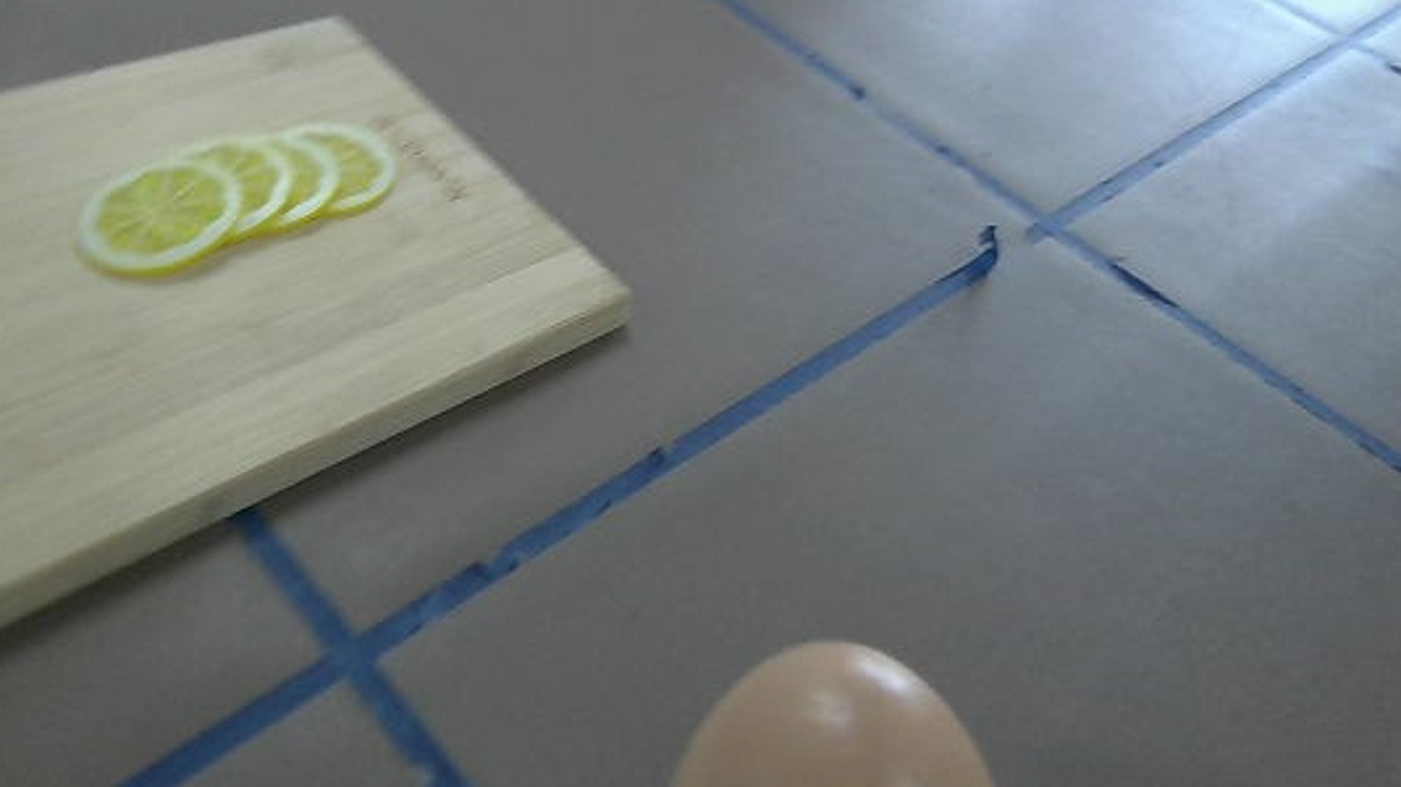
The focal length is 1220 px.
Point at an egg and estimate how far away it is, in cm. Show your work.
Location: (830, 767)
Opposite edges: (683, 758), (982, 758)
Apparent size = 982 - 683 = 299 px
Physical size ≈ 4.0 cm
Distance from the camera = focal length × physical size / apparent size = 1220 × 4.0 / 299 = 16.3 cm
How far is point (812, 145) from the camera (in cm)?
64.4
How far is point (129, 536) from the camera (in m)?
0.377
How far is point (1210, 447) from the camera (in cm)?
52.2
